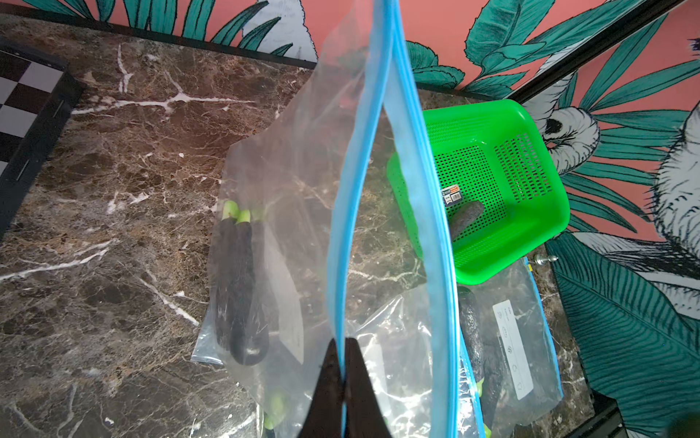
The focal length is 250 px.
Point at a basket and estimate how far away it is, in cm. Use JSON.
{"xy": [489, 149], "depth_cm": 58.5}
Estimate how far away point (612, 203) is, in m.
0.549
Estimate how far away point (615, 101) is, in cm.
54.2
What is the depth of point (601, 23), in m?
0.528
